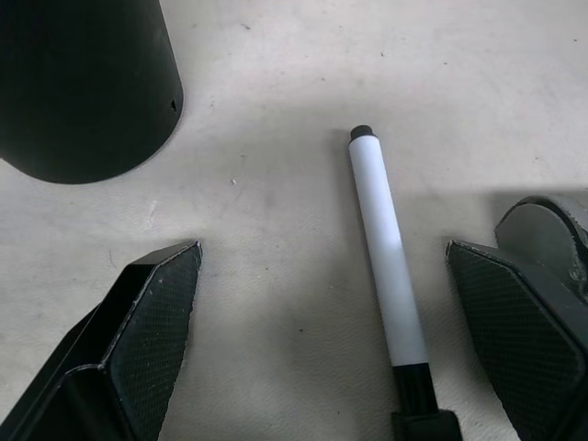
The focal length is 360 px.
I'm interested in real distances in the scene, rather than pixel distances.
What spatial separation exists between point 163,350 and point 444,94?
0.417 feet

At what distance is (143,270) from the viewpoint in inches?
2.88

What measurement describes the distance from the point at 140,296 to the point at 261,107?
84mm

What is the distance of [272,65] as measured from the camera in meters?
0.14

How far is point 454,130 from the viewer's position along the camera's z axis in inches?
5.01

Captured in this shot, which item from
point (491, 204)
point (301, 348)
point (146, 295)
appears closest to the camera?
point (146, 295)

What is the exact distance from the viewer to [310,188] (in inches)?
4.48

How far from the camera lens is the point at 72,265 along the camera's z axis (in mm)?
103

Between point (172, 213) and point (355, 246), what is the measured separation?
56 mm

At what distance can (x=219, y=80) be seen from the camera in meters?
0.13

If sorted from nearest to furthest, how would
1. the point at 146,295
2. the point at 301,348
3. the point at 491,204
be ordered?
the point at 146,295
the point at 301,348
the point at 491,204

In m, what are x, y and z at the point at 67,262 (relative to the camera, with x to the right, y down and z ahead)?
(-0.066, 0.011, 0.103)

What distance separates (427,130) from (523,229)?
4.8 cm

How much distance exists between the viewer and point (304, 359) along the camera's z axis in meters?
0.09

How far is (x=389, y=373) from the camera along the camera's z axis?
9.1 centimetres

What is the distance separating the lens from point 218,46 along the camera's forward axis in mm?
143

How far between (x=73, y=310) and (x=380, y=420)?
8.5cm

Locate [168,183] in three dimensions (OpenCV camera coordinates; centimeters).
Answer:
(-4.0, -1.3, 11.5)

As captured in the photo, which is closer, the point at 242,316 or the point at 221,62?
the point at 242,316

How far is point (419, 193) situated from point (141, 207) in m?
0.09

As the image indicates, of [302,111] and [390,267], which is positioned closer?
[390,267]

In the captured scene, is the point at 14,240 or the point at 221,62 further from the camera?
the point at 221,62

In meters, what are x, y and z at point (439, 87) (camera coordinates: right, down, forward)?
(0.055, -0.052, 0.136)
